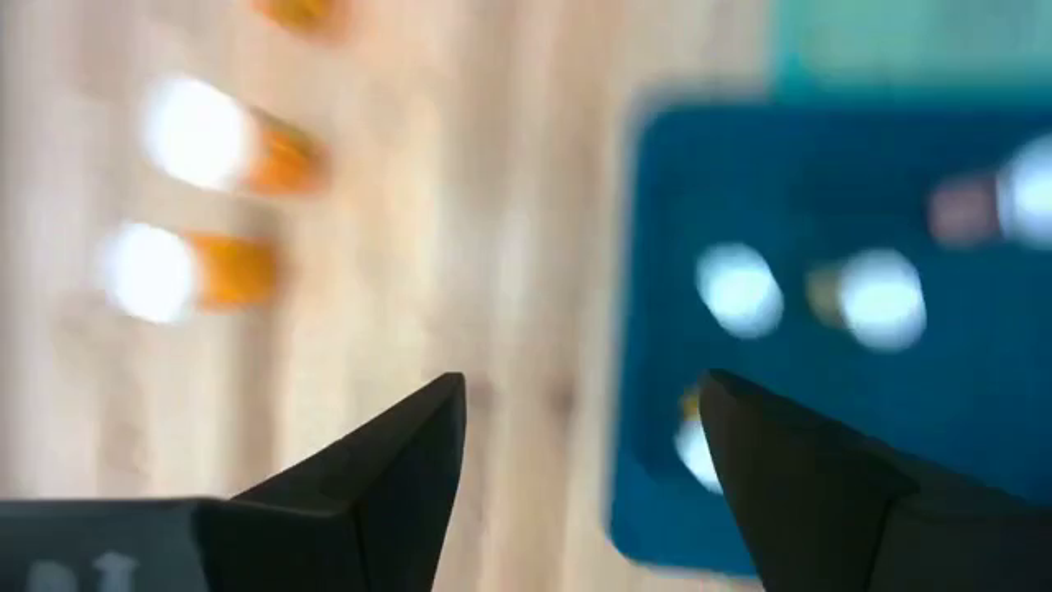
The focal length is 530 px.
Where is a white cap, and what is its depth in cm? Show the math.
Pixel: (199, 129)
Edge pixels: (180, 177), (215, 89)
Span in the image = √((215 - 180)² + (177 - 89)²) = 95 px
Actual span ≈ 4.2 cm
Depth = focal length · actual span / span in the image = 530 · 4.2 / 95 = 23.4 cm
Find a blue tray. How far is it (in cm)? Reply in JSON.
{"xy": [801, 180], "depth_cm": 24.5}
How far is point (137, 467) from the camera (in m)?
0.336
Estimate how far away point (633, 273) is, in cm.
25.8
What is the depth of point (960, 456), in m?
0.245
